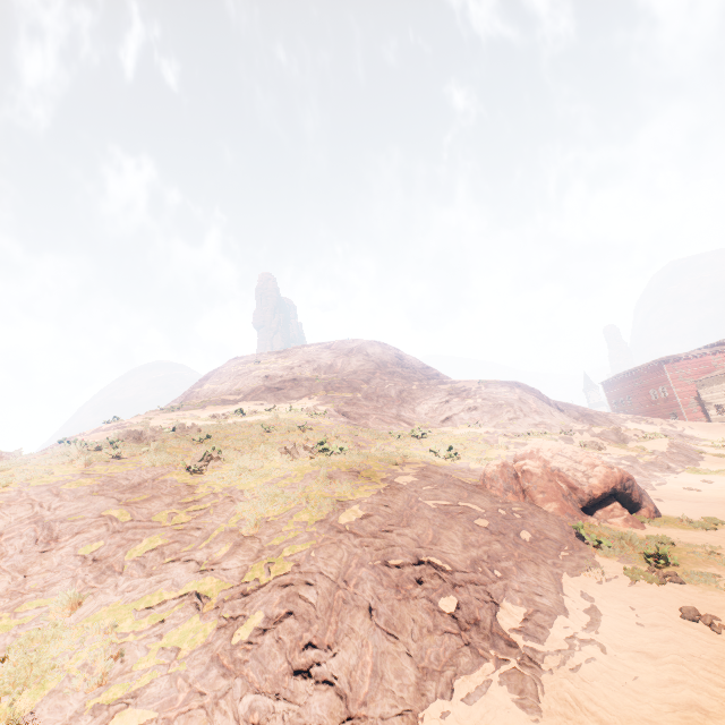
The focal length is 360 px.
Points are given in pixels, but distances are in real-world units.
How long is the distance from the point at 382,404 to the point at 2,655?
27700mm

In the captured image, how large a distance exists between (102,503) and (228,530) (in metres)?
3.25

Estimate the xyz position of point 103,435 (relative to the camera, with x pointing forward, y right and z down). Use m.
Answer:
(18.14, -12.95, 3.66)

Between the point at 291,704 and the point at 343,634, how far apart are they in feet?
3.51

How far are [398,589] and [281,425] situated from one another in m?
12.5

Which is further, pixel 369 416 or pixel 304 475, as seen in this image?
pixel 369 416

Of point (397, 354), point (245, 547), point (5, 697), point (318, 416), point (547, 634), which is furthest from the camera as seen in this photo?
point (397, 354)

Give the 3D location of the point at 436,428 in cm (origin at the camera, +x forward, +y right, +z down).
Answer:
(2745, 562, 502)

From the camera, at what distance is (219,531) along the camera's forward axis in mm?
7797

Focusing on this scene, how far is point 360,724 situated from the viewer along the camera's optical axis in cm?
468

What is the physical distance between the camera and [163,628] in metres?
5.58

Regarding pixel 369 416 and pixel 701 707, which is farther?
pixel 369 416

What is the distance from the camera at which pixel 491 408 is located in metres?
31.4

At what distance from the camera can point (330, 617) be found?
18.8 feet

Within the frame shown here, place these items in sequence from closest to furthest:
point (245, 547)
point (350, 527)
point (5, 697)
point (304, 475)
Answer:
point (5, 697) < point (245, 547) < point (350, 527) < point (304, 475)

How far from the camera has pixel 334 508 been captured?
8477 millimetres

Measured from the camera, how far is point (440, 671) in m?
5.30

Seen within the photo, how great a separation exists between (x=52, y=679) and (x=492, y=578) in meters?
7.01

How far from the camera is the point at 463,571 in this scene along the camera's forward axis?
7137mm

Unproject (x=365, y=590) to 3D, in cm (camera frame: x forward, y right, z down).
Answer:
(626, 5, 394)

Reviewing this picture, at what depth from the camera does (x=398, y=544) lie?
7.52m

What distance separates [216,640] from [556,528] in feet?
28.5

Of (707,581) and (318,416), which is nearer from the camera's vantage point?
(707,581)
